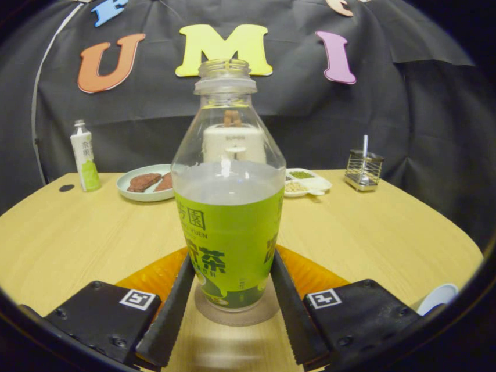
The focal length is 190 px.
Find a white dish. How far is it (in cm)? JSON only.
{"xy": [150, 196], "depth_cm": 35.0}
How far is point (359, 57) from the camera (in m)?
0.520
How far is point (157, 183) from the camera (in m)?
0.464
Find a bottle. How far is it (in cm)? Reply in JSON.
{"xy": [230, 161], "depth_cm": 8.5}
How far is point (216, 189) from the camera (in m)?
0.082
